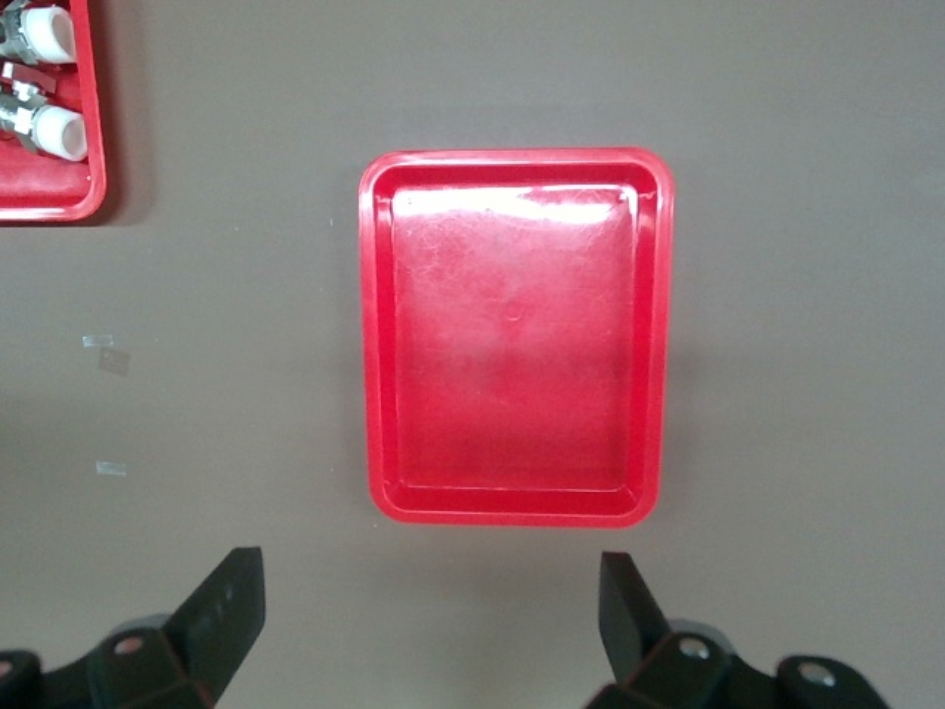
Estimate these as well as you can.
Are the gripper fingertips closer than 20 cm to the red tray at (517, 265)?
No.
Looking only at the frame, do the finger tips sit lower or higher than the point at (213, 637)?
Higher.
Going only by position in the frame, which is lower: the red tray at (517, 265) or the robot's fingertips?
The robot's fingertips.
